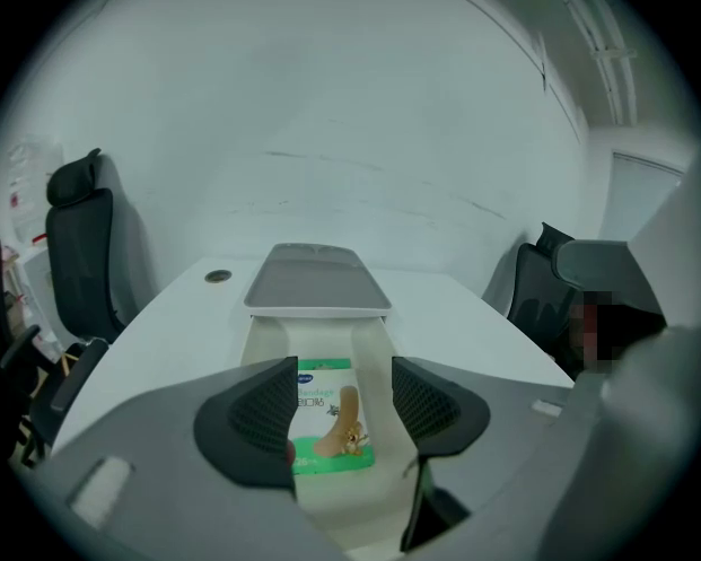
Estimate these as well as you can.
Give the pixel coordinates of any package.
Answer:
x=331, y=417
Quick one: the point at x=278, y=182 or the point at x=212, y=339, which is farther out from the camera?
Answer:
Probably the point at x=278, y=182.
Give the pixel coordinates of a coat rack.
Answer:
I don't see the coat rack anywhere in the frame.
